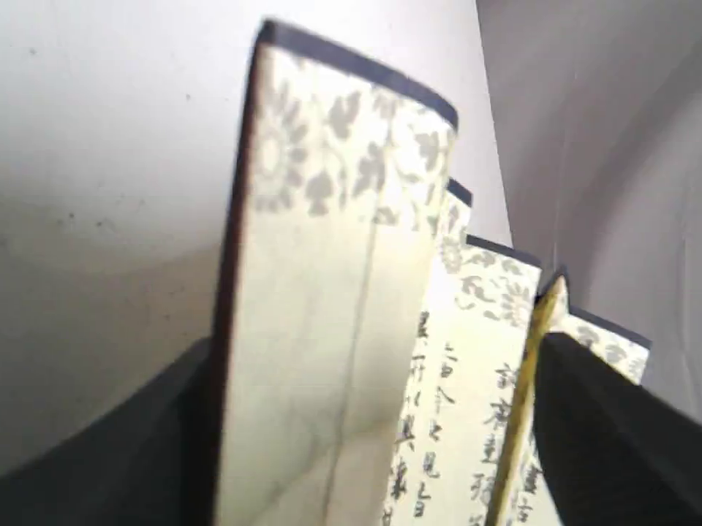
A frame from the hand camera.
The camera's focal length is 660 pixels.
Q1. Let me check the distance from the spot at (598,253) to the spot at (529,58).
A. 124.7 cm
B. 86.8 cm
C. 60.5 cm
D. 42.1 cm
A1. D

Q2. Identify the one closer to the camera: the spot at (529,58) or the spot at (25,209).
A. the spot at (529,58)
B. the spot at (25,209)
A2. B

Q3. How far does the camera sit from the spot at (50,275)?
A. 3.1 cm
B. 22.3 cm
C. 11.5 cm
D. 6.0 cm
A3. C

Q4. Range to the spot at (102,385)?
A. 26.6 cm
B. 12.6 cm
A4. B

Q5. quick q: the spot at (153,381) farther from cam than the spot at (598,253)?
A. No
B. Yes
A5. A

